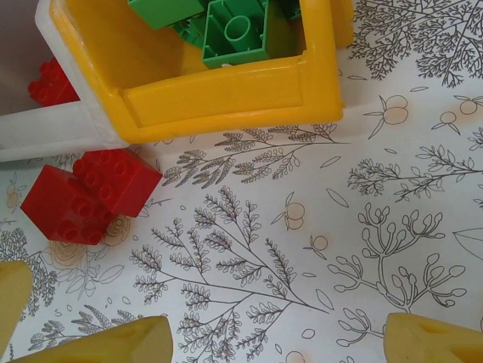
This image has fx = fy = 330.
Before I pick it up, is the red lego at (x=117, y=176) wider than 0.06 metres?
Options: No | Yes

No

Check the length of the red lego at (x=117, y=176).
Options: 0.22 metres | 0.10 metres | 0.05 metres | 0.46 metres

0.05 metres

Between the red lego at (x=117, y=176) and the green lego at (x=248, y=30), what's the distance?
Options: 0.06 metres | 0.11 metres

0.11 metres

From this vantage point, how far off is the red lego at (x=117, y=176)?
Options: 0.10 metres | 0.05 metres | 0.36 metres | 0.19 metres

0.19 metres

